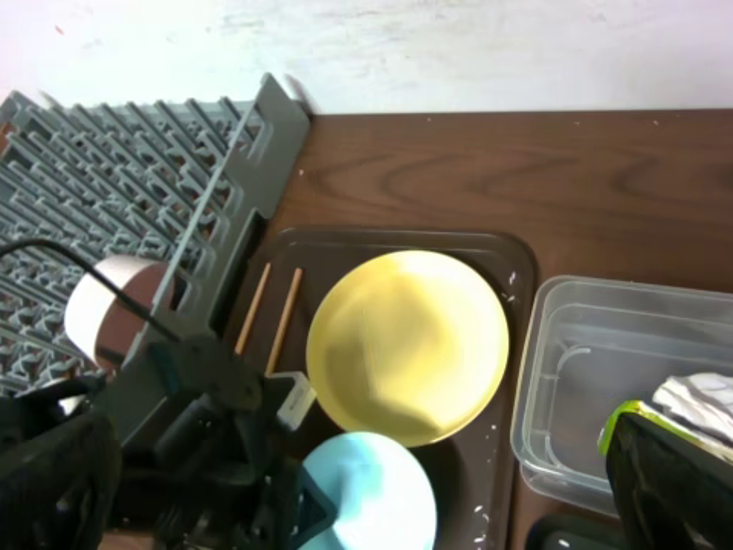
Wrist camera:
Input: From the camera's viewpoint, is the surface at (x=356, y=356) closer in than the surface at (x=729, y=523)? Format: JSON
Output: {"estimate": false}
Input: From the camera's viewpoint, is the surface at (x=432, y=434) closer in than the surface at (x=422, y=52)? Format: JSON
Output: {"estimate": true}
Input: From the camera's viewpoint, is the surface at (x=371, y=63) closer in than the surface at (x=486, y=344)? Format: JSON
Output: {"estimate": false}
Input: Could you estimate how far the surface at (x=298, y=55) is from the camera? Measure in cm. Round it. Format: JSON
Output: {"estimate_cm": 58}
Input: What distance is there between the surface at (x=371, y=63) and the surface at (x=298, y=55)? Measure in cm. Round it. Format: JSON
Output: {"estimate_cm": 9}
